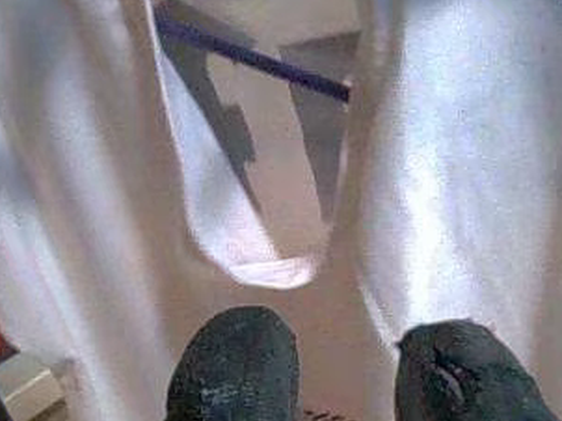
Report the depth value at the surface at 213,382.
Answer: 78 millimeters
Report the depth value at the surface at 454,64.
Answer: 245 millimeters
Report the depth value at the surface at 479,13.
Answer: 240 millimeters
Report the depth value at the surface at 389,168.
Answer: 257 millimeters
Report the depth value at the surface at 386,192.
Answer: 260 millimeters
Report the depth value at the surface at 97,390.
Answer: 431 millimeters
